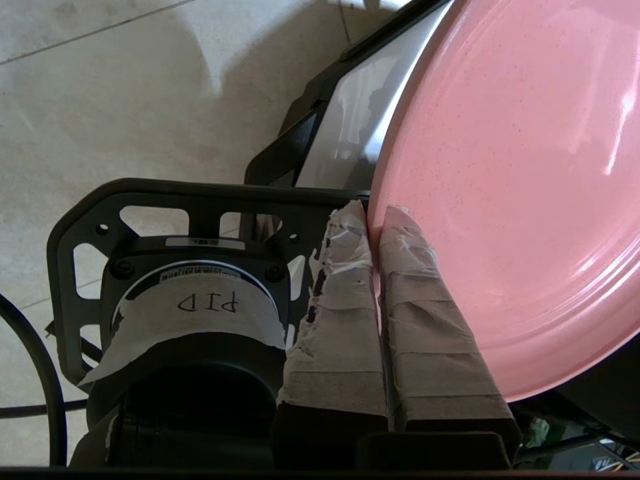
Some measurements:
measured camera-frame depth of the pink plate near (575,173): 18.4 cm
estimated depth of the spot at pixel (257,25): 61.3 cm
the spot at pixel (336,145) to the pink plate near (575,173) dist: 30.7 cm
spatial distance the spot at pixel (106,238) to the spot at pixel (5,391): 77.6 cm
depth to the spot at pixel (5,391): 79.3 cm
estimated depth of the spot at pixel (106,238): 22.9 cm
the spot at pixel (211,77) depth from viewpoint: 63.1 cm
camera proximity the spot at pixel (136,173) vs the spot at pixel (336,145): the spot at pixel (336,145)
